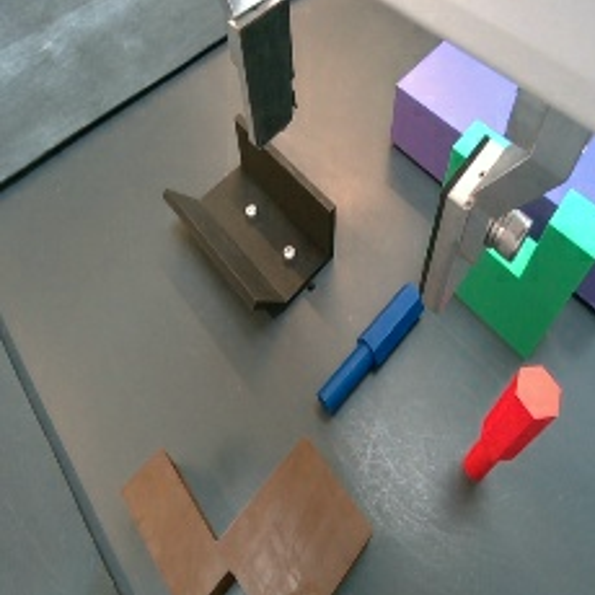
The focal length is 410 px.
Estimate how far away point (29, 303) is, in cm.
33.3
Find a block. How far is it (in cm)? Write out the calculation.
Pixel: (301, 534)
Edges: (144, 537), (366, 521)
Span in the image = sqrt((366 - 144)^2 + (537 - 521)^2) = 223 px
True span ≈ 12.9 cm
Distance from the camera = focal length * true span / span in the image = 410 * 12.9 / 223 = 23.7 cm
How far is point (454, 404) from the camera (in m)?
0.297
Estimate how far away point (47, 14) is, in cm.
39.4
